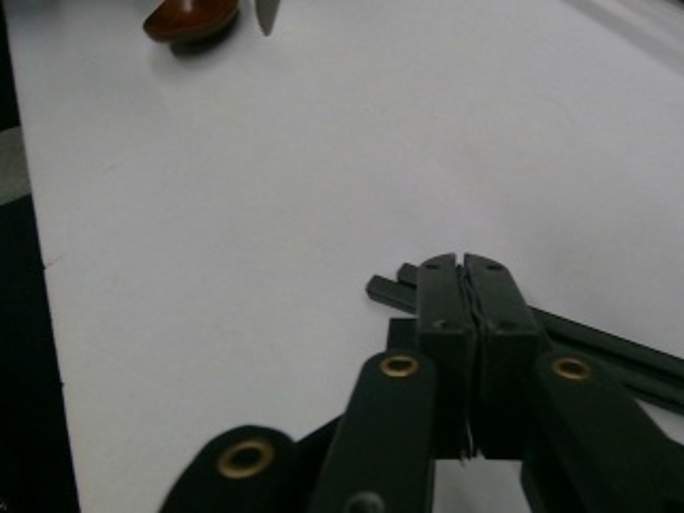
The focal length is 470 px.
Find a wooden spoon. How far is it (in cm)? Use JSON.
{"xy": [174, 26], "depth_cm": 21.1}
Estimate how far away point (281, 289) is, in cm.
14.7
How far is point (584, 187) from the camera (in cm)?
15.0
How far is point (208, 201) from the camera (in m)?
0.172
